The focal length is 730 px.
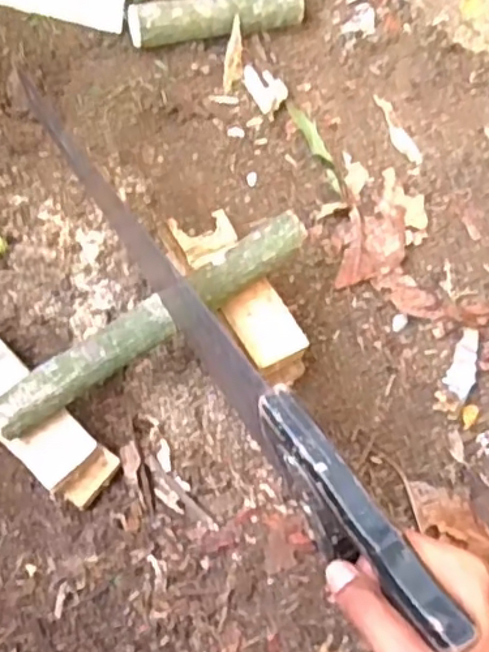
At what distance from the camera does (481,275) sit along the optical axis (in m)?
0.749

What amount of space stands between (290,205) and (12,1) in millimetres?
323

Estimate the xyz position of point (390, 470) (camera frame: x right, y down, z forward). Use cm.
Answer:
(12.6, 12.5, 63.2)

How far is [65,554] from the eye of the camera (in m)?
0.575

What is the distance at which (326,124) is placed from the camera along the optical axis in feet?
2.449

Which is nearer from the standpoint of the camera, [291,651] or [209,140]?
[291,651]

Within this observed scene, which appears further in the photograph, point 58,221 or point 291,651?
point 58,221

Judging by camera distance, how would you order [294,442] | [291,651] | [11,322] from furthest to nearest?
1. [11,322]
2. [291,651]
3. [294,442]

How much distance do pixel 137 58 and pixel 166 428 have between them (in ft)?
1.186

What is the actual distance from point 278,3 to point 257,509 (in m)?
0.477

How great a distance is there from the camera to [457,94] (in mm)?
799

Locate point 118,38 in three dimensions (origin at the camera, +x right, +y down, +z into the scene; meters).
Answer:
(-0.122, -0.277, 0.716)

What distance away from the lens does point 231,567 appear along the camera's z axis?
59.2 centimetres

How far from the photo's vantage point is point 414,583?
382 mm

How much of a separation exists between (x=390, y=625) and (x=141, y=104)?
20.59 inches

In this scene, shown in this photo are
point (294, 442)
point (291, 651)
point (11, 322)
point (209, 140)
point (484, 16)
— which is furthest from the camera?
point (484, 16)

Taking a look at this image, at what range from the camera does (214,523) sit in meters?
0.601

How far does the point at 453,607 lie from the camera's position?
37.7 cm

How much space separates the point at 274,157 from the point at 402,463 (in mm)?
317

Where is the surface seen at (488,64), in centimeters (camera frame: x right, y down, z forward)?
(26.5, -28.3, 81.4)

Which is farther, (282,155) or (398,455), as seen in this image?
(282,155)

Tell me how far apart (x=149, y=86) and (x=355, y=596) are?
51.4 centimetres

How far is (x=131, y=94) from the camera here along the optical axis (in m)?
0.707
